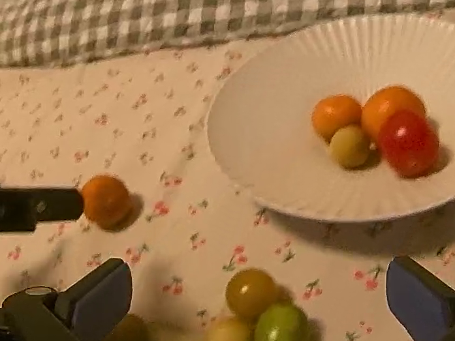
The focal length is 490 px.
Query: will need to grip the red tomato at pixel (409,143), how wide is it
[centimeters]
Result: 3.2 cm
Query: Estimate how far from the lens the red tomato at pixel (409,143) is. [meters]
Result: 0.265 m
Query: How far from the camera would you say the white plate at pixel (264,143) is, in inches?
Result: 13.2 in
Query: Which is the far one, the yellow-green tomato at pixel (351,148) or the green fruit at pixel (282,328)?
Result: the yellow-green tomato
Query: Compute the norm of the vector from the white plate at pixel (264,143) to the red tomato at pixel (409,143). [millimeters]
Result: 107 mm
